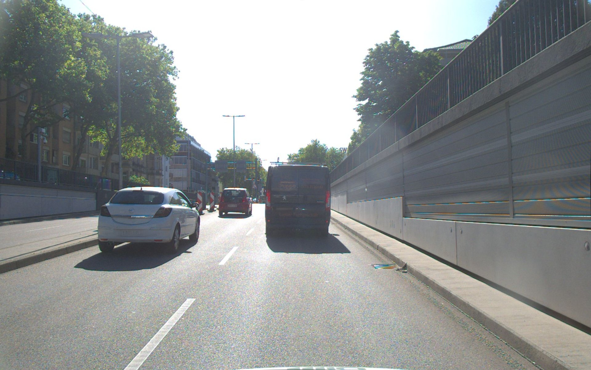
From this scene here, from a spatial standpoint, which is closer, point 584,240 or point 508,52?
point 584,240

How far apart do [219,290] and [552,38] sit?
5.41 meters

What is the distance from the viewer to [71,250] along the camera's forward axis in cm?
1085

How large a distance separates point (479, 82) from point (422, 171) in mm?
2997

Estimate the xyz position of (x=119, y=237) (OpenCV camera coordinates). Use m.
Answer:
(-3.55, 1.04, 9.77)

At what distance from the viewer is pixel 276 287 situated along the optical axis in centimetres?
761

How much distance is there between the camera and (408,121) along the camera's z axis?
1304 centimetres

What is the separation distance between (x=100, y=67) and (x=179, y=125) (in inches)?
869

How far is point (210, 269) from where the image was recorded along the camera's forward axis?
9.19 meters

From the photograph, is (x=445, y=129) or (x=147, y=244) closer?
(x=445, y=129)

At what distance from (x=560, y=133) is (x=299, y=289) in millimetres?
4126

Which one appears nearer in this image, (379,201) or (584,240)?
(584,240)

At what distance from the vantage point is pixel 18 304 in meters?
6.29

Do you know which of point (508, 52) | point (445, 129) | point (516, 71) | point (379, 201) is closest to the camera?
point (516, 71)

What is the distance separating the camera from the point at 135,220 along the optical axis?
10.1m

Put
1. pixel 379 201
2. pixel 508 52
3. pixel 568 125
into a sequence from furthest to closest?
pixel 379 201, pixel 508 52, pixel 568 125

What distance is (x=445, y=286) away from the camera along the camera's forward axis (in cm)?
721

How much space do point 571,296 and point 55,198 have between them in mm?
30194

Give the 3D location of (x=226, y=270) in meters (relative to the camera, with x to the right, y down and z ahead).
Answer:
(-1.34, 1.53, 8.97)

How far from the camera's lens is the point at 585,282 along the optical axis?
191 inches

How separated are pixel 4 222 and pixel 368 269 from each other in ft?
70.2

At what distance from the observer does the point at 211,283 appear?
783 centimetres

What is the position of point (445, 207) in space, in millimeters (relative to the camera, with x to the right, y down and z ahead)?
(2738, 463, 9352)
